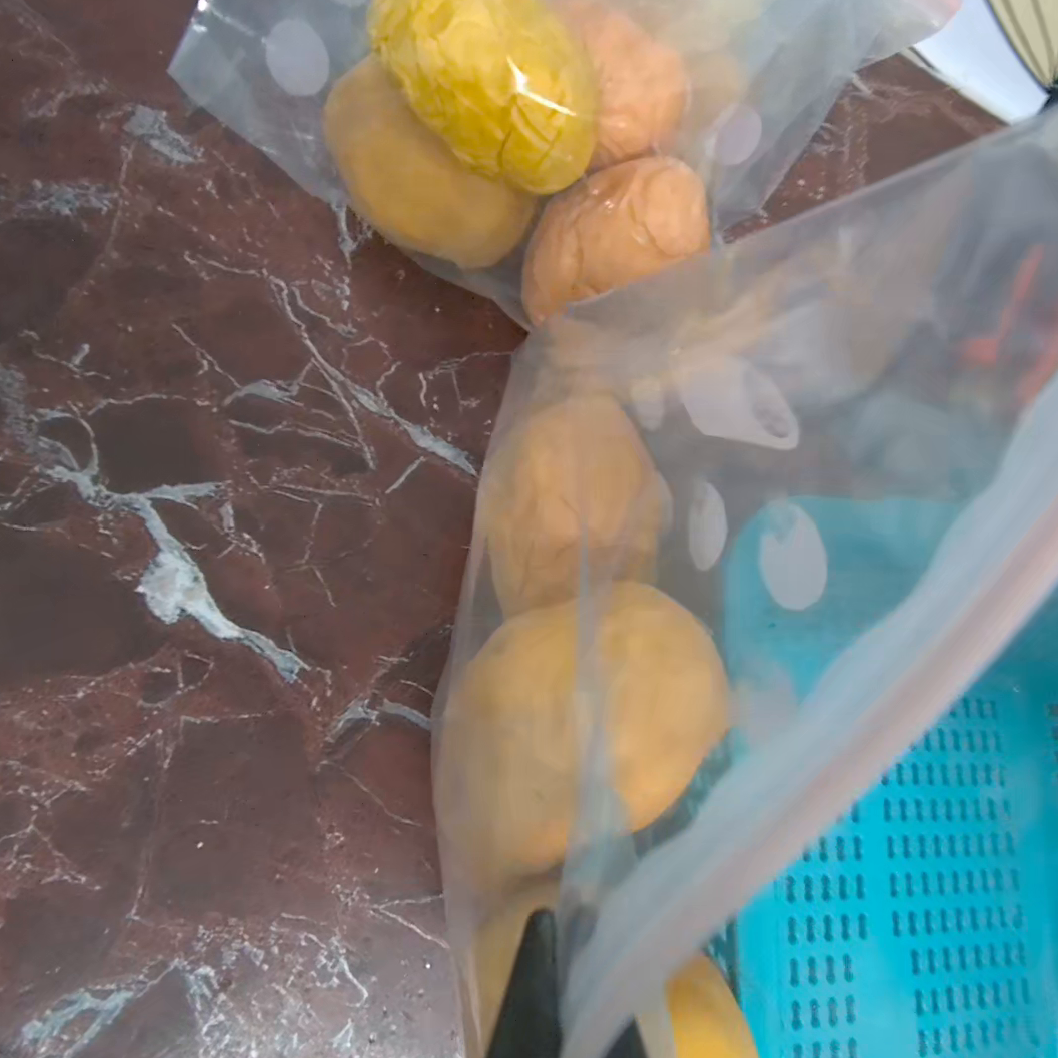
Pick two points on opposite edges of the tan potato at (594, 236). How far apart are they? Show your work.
Actual size ≈ 7.7 cm
Edges: (523, 268), (702, 188)
Size in pixels = √((702 - 523)² + (268 - 188)²) = 196 px
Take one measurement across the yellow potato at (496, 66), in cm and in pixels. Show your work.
Actual size ≈ 5.3 cm
Edges: (427, 124), (556, 17)
Size in pixels = √((556 - 427)² + (124 - 17)²) = 168 px
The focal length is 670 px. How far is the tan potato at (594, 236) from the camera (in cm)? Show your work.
Distance from the camera = focal length × actual size / size in pixels = 670 × 7.7 / 196 = 26.3 cm
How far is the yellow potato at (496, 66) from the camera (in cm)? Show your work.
Distance from the camera = focal length × actual size / size in pixels = 670 × 5.3 / 168 = 21.1 cm
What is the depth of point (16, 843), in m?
0.224
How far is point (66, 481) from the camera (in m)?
0.250
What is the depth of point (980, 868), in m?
0.323
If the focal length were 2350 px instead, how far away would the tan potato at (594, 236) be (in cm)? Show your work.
Distance from the camera = focal length × actual size / size in pixels = 2350 × 7.7 / 196 = 92.3 cm
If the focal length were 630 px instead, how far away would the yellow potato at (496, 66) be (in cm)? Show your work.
Distance from the camera = focal length × actual size / size in pixels = 630 × 5.3 / 168 = 19.9 cm
